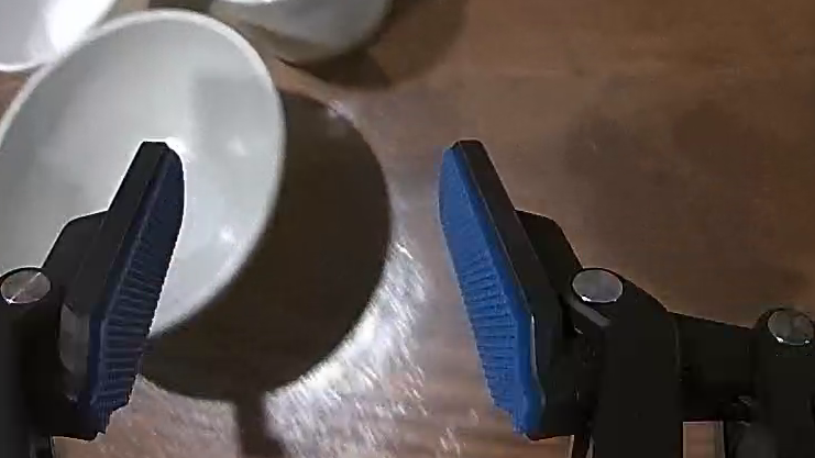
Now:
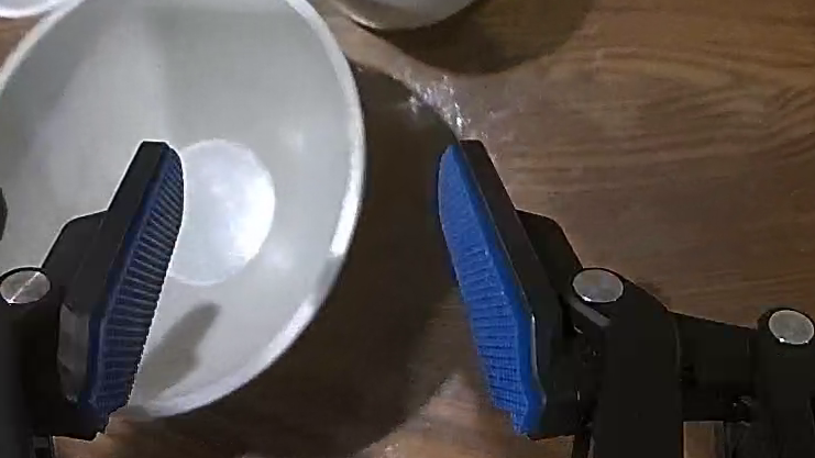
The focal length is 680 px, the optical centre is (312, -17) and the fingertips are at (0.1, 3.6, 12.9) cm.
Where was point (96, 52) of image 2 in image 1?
[83, 92]
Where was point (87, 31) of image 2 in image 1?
[76, 76]
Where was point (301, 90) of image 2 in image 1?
[242, 110]
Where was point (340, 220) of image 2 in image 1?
[266, 203]
